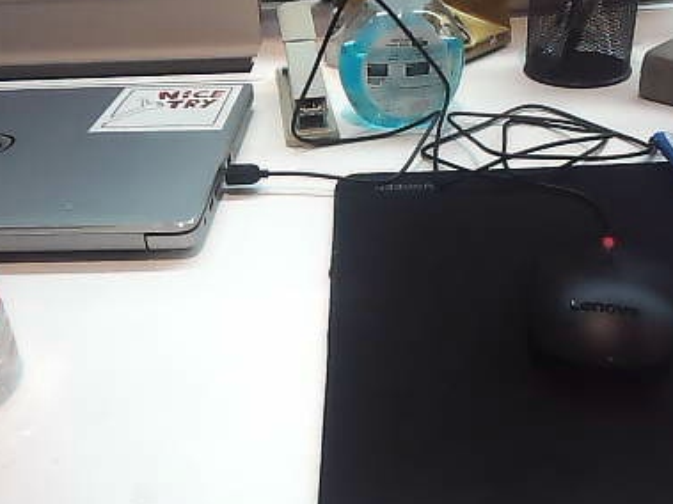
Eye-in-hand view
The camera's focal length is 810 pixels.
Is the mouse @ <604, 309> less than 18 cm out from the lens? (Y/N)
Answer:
N
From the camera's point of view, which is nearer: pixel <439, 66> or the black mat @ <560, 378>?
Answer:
The black mat @ <560, 378> is closer to the camera.
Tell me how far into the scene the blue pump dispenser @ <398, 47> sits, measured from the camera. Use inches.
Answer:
Its depth is about 21.5 in.
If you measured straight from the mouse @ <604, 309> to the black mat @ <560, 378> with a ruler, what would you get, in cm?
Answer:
That's roughly 3.4 cm.
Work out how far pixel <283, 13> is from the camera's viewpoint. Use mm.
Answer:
641 mm.
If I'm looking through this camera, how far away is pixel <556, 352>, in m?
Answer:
The camera is 0.327 m from pixel <556, 352>.
